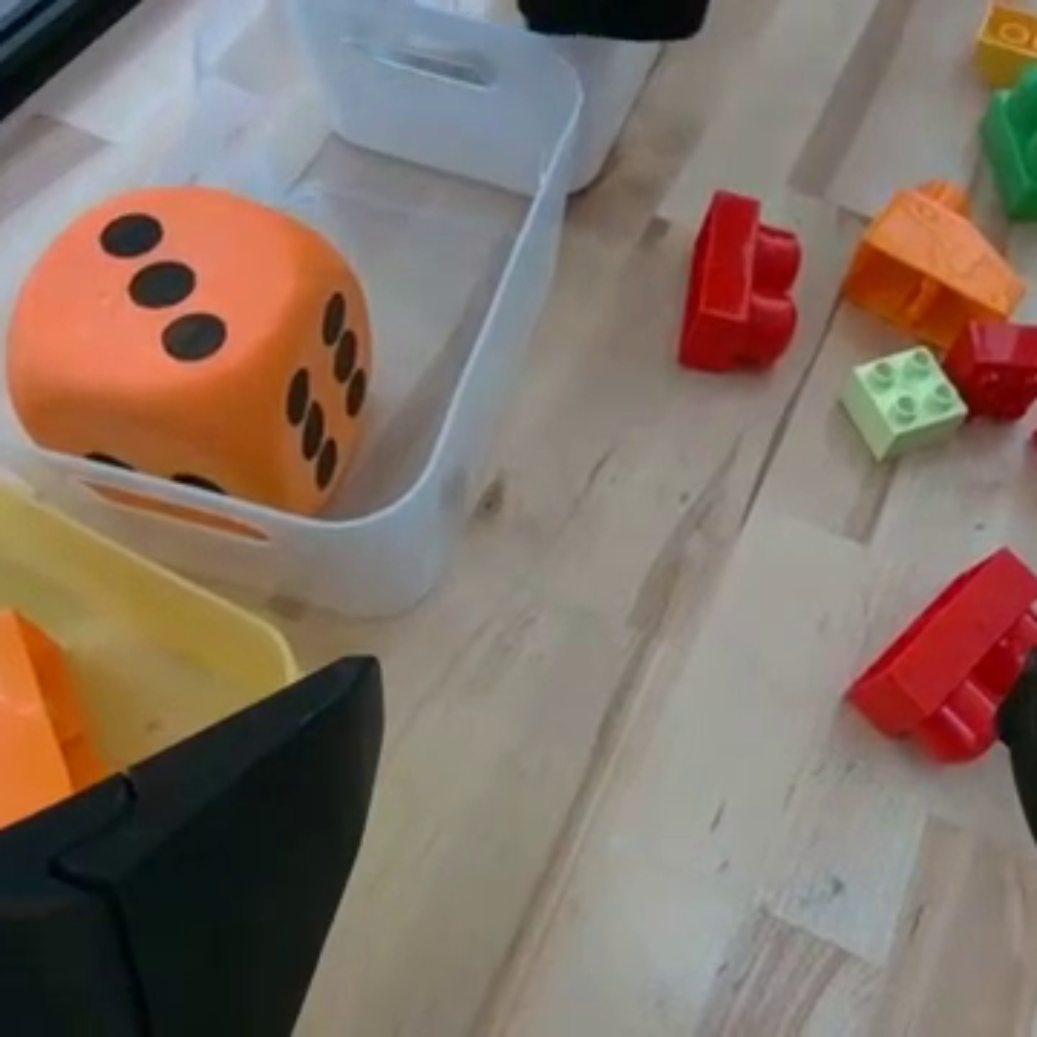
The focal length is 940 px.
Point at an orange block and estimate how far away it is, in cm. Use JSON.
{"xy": [928, 277], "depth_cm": 35.3}
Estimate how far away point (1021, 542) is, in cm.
33.5
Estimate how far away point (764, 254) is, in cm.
35.7
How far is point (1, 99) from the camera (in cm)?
39.6
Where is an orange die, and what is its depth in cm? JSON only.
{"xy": [191, 347], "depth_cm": 24.8}
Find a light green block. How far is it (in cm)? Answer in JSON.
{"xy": [903, 404], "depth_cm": 33.5}
